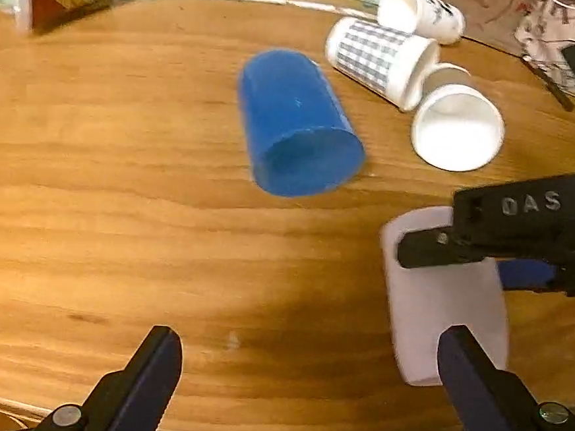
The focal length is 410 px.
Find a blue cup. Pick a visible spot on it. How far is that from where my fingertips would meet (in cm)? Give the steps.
Where the fingertips would meet: pixel (305, 332), depth ≈ 13.1 cm
Blue cup: pixel (302, 145), depth ≈ 24.1 cm
Forward = object depth - fingertip depth = 24.1 - 13.1 = 11.0 cm
Right of the fingertips ≈ -0.2 cm
Down from the fingertips ≈ -8.3 cm
Distance = sqrt(forward^2 + right^2 + down^2) = sqrt(11.0^2 + (-0.2)^2 + (-8.3)^2) = 13.8 cm
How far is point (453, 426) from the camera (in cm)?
20.1
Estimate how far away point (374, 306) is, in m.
0.236
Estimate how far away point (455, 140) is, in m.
0.304
